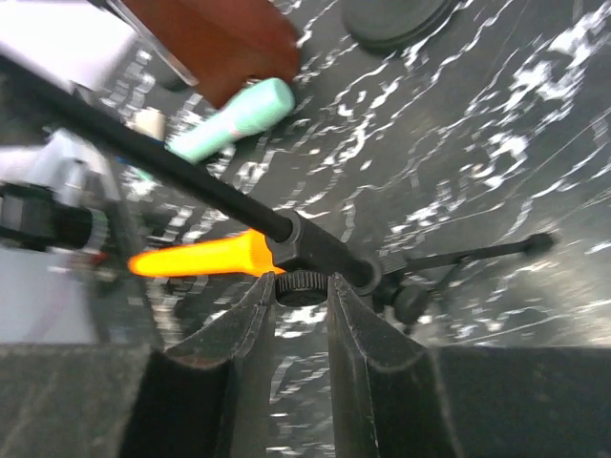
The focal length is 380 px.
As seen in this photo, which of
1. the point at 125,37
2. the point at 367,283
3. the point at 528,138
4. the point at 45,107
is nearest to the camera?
the point at 45,107

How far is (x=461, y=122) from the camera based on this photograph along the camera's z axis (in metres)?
0.303

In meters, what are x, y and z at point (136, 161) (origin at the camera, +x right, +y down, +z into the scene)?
(-0.049, -0.021, 0.109)

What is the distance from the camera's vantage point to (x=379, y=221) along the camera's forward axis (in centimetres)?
32.7

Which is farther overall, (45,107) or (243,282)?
(243,282)

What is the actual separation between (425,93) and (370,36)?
7.6cm

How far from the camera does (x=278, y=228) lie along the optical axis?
0.144 m

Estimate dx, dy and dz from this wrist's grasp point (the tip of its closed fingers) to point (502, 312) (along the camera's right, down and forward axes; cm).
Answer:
(14.2, 3.7, 11.7)

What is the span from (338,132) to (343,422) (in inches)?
12.07

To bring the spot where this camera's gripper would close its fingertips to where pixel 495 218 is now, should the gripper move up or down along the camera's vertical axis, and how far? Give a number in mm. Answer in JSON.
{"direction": "up", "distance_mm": 31}

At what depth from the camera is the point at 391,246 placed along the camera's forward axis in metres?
0.317

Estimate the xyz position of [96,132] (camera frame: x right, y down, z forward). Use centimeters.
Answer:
(-5.5, -2.6, 9.7)

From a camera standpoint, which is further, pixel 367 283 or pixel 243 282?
pixel 243 282

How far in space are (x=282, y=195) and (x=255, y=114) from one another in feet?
0.277

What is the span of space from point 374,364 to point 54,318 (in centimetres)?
68.2

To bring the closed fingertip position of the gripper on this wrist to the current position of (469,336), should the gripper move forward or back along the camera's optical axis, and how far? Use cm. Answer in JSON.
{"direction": "forward", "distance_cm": 12.6}

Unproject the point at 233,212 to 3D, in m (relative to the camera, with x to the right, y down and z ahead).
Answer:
(-0.026, -0.007, 0.136)

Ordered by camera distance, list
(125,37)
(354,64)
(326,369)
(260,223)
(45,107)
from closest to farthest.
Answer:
(45,107) → (260,223) → (326,369) → (354,64) → (125,37)

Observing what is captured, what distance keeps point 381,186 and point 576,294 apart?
0.163m

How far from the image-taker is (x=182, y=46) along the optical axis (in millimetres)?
344

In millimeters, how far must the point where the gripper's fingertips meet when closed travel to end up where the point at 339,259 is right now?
30

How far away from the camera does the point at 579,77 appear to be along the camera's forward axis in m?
0.264

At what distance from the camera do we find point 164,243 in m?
0.476

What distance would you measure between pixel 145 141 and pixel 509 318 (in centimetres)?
26.1

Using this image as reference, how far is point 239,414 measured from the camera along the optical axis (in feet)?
0.219

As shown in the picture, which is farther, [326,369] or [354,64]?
[354,64]

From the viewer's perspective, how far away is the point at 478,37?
1.003 feet
